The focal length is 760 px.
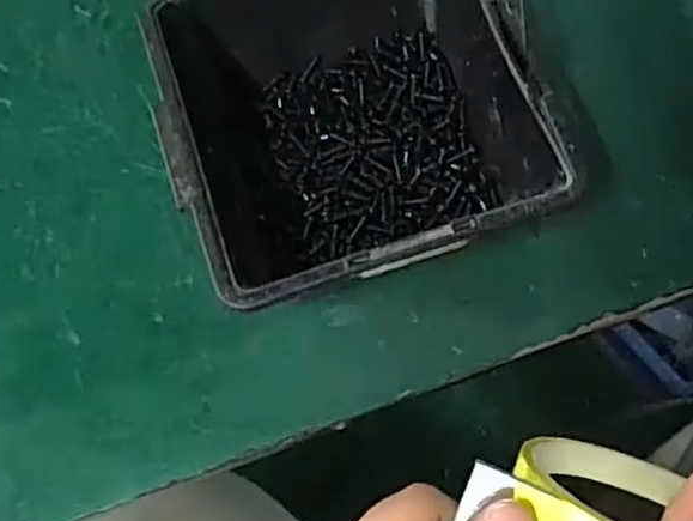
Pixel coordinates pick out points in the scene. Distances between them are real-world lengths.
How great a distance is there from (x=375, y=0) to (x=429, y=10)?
0.022 metres

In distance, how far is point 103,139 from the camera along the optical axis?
31.6 centimetres

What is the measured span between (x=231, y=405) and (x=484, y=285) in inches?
4.10

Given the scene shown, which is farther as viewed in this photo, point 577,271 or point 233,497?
point 233,497

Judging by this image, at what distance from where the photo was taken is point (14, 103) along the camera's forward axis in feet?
1.069

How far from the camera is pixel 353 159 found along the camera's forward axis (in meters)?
0.293

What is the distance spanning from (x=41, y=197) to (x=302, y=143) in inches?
4.20

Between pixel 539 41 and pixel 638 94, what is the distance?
4.7cm

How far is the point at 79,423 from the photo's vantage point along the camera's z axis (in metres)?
0.281

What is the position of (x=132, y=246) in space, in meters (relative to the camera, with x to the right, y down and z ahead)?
(-0.082, -0.005, 0.299)

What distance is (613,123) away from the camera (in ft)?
0.998

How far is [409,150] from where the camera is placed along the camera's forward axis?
292mm

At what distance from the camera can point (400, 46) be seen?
12.05 inches

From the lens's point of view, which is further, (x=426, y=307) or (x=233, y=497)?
(x=233, y=497)

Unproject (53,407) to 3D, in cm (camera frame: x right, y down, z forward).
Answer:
(-10.7, 5.4, 28.3)

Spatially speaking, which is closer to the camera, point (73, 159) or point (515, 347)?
point (515, 347)

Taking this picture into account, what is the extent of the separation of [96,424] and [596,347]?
736 millimetres

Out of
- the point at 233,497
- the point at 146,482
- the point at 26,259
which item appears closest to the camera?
the point at 146,482

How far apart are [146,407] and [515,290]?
0.144 metres

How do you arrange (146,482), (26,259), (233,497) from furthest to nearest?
(233,497), (26,259), (146,482)

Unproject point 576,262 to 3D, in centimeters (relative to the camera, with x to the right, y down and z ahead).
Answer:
(8.9, 0.1, 28.6)

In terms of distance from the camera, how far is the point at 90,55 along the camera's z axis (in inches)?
12.94

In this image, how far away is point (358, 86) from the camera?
30.3cm
